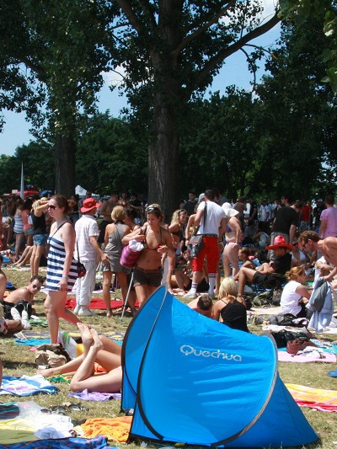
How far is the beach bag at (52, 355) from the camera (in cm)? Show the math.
Endpoints: (34, 360), (71, 359)
Actual size ≈ 40.9 cm
Size in pixels = √((71 - 34)² + (360 - 359)²) = 37 px
Focal length ≈ 730 px
Distance from the camera = focal length · actual size / size in pixels = 730 · 40.9 / 37 = 806.9 cm
